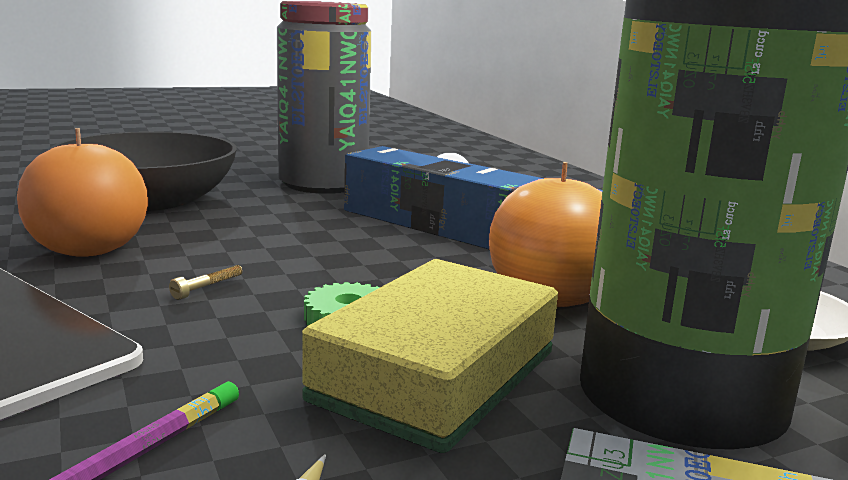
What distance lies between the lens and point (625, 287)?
29.6cm

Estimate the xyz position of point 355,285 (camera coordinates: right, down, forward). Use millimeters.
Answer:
(-36, 24, 408)

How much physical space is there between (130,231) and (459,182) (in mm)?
207

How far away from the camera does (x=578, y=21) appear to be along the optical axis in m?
0.834

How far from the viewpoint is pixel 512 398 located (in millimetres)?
324

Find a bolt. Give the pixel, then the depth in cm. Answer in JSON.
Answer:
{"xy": [184, 287], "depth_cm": 40.2}

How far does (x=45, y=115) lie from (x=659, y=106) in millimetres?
818

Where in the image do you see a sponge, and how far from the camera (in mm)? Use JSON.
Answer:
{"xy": [429, 351], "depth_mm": 289}

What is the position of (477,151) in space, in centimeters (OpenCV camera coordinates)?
(5.6, -9.3, 81.1)

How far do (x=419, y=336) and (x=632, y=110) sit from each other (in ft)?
0.385

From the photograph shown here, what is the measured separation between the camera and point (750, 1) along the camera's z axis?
24.6cm

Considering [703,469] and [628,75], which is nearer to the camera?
[703,469]

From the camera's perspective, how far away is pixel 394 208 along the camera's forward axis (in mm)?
547

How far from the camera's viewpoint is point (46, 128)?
82.1 cm

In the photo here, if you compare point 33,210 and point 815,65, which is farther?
point 33,210

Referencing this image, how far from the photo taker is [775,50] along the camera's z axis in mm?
248

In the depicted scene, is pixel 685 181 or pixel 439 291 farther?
pixel 439 291

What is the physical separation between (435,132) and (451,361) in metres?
0.646

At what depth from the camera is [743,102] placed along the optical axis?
255 mm
